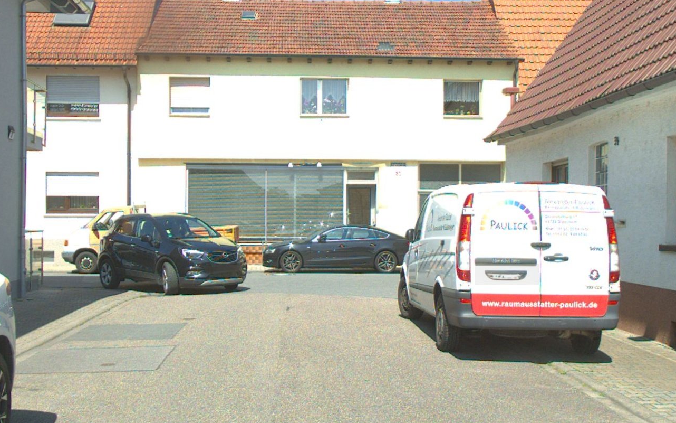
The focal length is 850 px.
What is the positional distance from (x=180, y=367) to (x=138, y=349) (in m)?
1.36

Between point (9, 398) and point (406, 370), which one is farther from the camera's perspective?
point (406, 370)

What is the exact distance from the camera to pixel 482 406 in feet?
22.9

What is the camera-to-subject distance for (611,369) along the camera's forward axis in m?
8.97

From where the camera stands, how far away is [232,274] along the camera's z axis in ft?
58.6

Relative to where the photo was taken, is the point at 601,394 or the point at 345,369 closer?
the point at 601,394

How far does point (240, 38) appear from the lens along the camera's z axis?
28763mm

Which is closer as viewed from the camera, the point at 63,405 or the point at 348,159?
the point at 63,405

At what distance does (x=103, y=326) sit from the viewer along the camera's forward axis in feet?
40.3

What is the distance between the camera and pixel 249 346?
32.7 ft

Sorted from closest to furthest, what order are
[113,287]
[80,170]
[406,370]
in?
1. [406,370]
2. [113,287]
3. [80,170]

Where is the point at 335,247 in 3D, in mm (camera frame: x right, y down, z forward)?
(-87, 1003, 25099)

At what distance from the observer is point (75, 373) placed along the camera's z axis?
847 cm

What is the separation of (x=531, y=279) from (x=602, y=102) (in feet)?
13.1

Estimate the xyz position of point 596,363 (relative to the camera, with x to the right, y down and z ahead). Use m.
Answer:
(2.81, 1.58, 9.37)

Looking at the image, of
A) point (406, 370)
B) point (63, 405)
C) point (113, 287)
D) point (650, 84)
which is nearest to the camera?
point (63, 405)

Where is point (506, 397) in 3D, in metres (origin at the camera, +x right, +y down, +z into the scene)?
(1.46, 1.53, 7.42)

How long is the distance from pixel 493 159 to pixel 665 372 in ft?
64.7

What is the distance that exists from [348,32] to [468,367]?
22151mm

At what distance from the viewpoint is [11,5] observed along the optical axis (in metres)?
15.4

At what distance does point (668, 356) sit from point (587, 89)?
17.0ft

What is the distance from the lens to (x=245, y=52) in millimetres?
27722

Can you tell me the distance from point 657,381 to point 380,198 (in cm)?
1994
